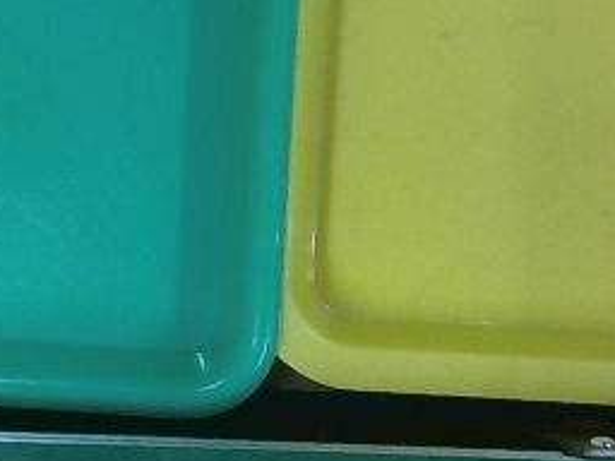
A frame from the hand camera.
distance camera to the surface at x=551, y=351:
0.38 m
the surface at x=138, y=346 z distance from camera:
0.38 m
estimated 3D distance, the surface at x=551, y=351 to the surface at x=217, y=363:
0.11 m
